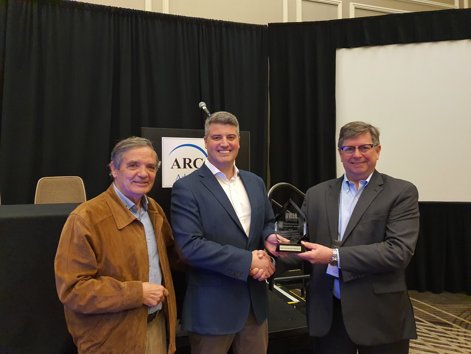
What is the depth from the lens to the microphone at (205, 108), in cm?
248.8
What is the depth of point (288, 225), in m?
1.341
